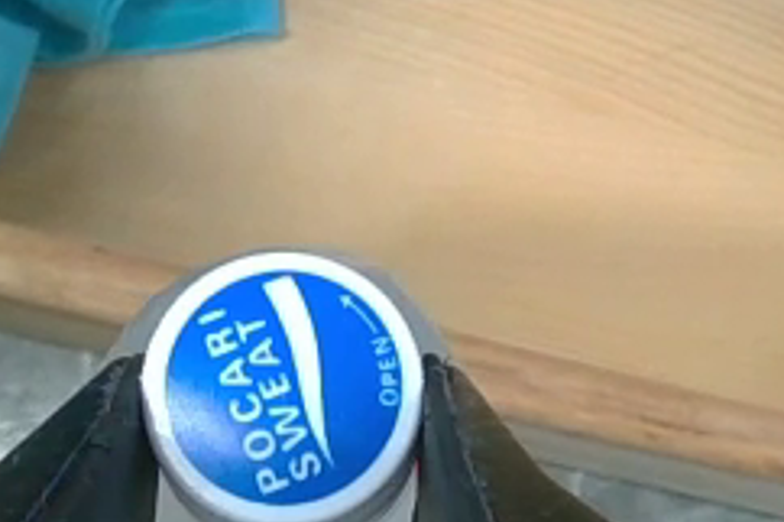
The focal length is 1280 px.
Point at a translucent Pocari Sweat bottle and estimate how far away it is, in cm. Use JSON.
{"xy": [280, 387], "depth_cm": 12.9}
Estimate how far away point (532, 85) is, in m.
0.364
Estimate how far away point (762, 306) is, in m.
0.350
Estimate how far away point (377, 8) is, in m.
0.368
